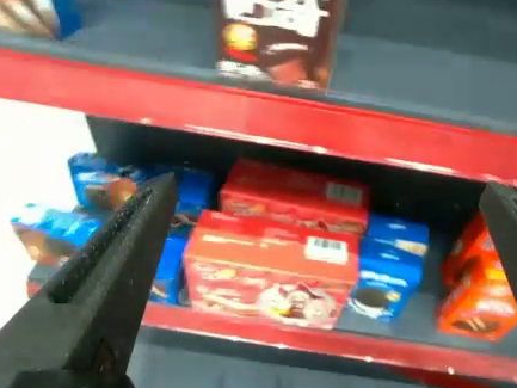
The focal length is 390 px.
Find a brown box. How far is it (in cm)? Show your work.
Position in the image: (278, 26)
Opposite edges: (219, 38), (335, 40)
Size in the image = √((335 − 219)² + (40 − 38)²) = 116 px
True size ≈ 8.8 cm
Distance from the camera = focal length × true size / size in the image = 390 × 8.8 / 116 = 29.6 cm
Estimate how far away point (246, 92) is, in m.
0.32
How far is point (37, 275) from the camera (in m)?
0.69
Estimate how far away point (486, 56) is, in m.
0.42
